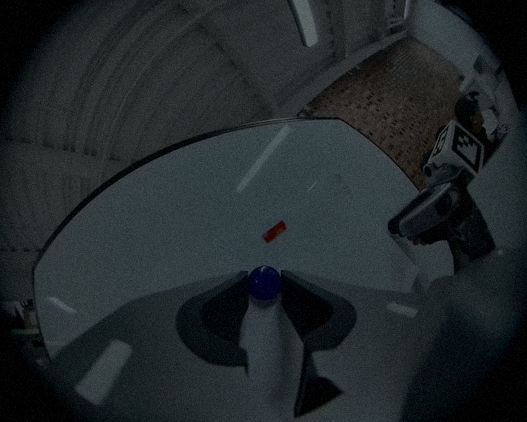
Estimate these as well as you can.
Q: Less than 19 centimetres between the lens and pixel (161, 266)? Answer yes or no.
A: yes
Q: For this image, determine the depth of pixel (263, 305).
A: Roughly 9.1 centimetres.
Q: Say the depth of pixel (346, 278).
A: Looks like 11.2 centimetres.
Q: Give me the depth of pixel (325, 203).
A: About 15.7 centimetres from the camera.
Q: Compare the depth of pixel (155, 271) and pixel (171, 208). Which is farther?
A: I'd go with pixel (171, 208).
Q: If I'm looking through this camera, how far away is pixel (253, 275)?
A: About 10.0 centimetres from the camera.
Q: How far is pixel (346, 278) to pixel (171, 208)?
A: Around 20.8 centimetres, point to point.
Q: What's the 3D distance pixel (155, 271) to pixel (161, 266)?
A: They're about 0.8 centimetres apart.
